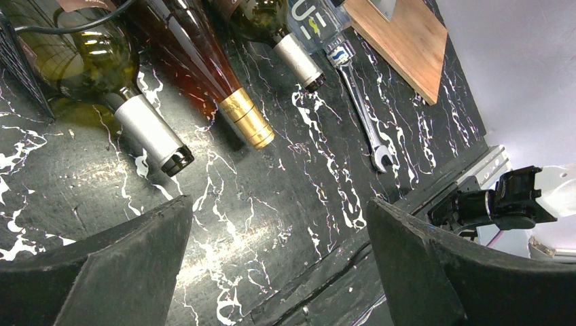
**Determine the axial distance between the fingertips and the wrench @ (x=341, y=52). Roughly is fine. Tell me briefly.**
Around 0.27 meters forward.

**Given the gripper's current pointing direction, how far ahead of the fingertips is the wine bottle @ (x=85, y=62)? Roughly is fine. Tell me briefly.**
Something like 0.11 meters.

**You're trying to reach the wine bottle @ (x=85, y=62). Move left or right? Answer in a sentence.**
That's left.

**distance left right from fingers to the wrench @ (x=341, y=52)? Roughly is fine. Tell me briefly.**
Something like 0.08 meters right.

